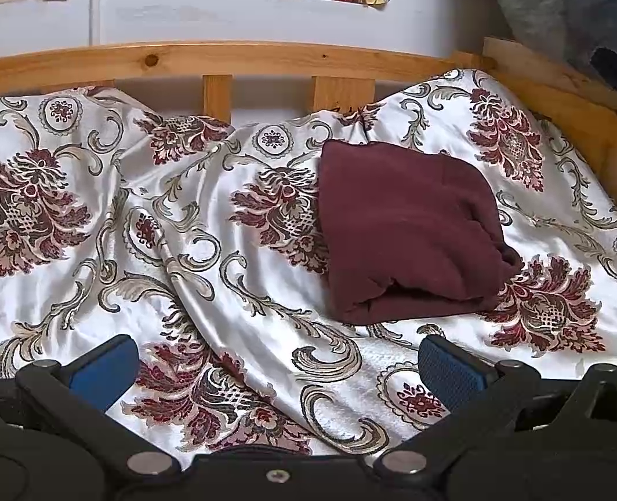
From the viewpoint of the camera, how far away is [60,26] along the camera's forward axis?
1.809ft

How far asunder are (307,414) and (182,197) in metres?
0.32

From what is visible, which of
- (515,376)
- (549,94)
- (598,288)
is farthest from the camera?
(549,94)

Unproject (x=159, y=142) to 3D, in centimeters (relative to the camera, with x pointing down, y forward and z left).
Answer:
(-15.0, 56.9, 20.5)

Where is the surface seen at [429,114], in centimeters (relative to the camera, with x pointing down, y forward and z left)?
(-21.5, 65.6, -19.5)

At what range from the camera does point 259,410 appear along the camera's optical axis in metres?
0.30

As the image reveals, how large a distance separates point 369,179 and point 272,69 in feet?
0.95

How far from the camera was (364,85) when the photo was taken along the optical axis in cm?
73.4

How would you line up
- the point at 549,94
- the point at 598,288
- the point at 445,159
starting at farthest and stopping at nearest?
the point at 549,94
the point at 445,159
the point at 598,288

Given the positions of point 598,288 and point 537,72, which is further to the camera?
point 537,72

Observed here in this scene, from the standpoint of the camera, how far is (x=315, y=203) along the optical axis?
51.2cm

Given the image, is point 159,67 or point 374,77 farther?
point 374,77

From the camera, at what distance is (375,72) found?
0.73 m

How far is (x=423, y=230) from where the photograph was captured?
1.337 feet

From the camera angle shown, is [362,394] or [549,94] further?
[549,94]

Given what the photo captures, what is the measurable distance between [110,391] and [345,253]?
315 millimetres

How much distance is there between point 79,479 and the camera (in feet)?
0.17

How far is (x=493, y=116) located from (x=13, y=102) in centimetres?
71.1

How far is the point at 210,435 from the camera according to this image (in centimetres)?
27.3

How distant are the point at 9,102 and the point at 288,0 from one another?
19.28 inches

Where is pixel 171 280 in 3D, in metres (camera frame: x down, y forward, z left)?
(0.028, 0.392, 0.127)

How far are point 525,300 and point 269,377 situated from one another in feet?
0.95

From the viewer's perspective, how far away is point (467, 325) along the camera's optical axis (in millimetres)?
396
